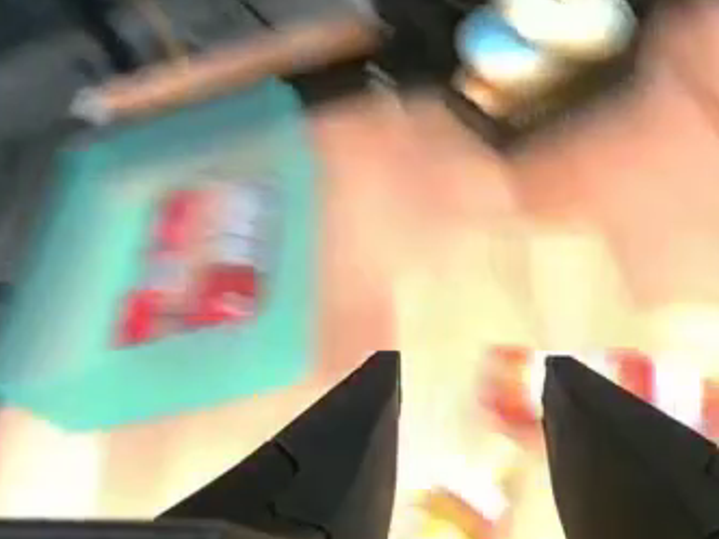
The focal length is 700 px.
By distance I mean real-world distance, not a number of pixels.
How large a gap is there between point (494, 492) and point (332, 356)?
0.472 feet

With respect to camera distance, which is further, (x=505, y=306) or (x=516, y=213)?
(x=516, y=213)

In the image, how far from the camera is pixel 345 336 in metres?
0.440

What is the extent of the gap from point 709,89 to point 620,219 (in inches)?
5.63

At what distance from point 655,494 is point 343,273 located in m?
0.416

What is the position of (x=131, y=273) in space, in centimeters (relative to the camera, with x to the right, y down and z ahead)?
(-17.1, 0.3, 54.0)

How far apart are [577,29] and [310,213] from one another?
0.747ft

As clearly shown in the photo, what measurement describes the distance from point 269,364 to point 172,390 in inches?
2.39

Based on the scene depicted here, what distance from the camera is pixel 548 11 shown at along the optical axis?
1.509 ft

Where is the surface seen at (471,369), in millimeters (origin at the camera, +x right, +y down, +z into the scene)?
(63, 56, 393)

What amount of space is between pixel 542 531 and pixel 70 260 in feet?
1.259

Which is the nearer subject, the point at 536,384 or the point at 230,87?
the point at 536,384

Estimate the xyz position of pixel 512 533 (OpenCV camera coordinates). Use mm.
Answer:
(71, 123, 323)

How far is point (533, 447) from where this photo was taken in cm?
34.8

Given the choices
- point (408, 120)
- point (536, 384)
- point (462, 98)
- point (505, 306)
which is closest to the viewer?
point (536, 384)

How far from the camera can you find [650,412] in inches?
3.21

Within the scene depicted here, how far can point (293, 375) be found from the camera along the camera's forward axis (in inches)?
16.90

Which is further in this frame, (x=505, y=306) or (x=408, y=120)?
(x=408, y=120)

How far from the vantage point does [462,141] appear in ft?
1.761

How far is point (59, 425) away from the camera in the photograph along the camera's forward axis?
0.444 metres

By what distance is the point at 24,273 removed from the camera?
49.0 cm

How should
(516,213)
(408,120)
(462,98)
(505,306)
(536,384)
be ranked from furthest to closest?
(408,120), (462,98), (516,213), (505,306), (536,384)

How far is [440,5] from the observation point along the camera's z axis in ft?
1.841
